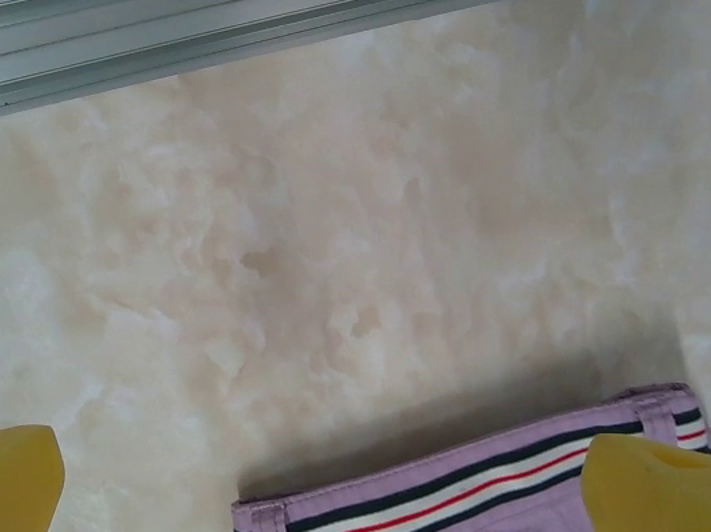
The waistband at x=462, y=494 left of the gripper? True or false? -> False
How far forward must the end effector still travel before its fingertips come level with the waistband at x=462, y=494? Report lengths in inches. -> 2.9
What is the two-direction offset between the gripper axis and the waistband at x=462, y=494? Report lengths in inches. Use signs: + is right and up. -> [2.1, -3.8]
